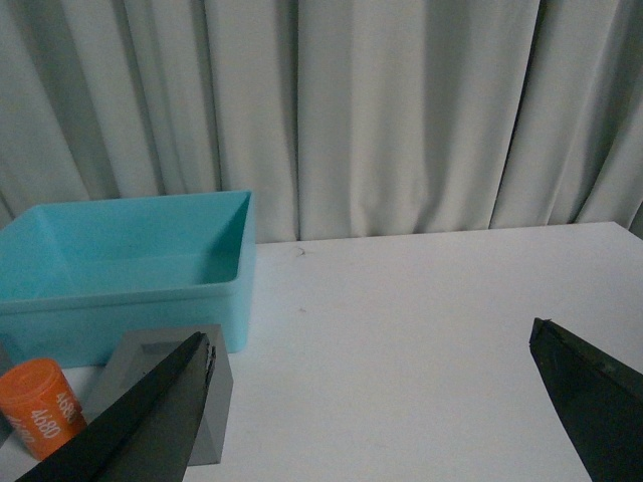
Question: What distance is the point at (303, 125) from the camera at?
Answer: 54.8 cm or so.

Question: What's the distance from my viewpoint to the point at (207, 448)?
Answer: Depth: 32.9 cm.

Question: If I'm looking through this camera, how far away is the point at (451, 459)?
Answer: Its depth is about 33.9 cm.

Question: Roughly how much farther back than the point at (54, 29) is the point at (482, 243)?
Answer: Roughly 15.2 cm.

Question: Give me the depth of the point at (623, 449).
Answer: It's about 7.4 cm away.

Question: Find the depth of the point at (319, 29).
Answer: The point at (319, 29) sits about 47.8 cm away.

Question: Length of the straight line joining the point at (482, 243) and the point at (54, 29)?
Answer: Roughly 66.2 cm in a straight line.

